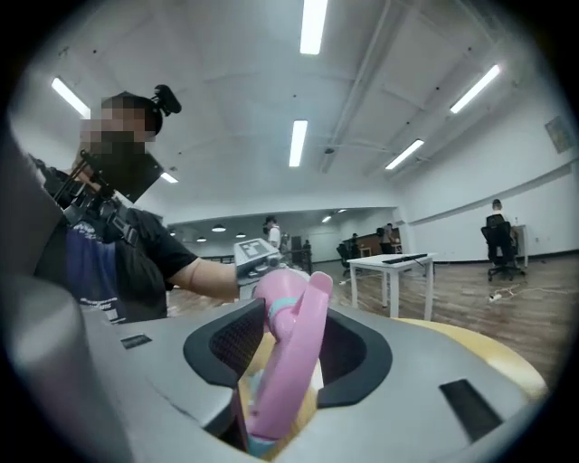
What is the depth value of point (386, 190)?
a) 34.5 ft b) 52.7 ft c) 14.8 ft d) 22.6 ft
=> c) 14.8 ft
What is the distance between the camera and point (175, 146)?
a) 19.1 ft b) 8.9 ft c) 4.2 ft d) 2.0 ft
=> b) 8.9 ft
Is it the case that point (404, 146) is closer to the camera than point (362, 169)?
a) No b) Yes
=> b) Yes
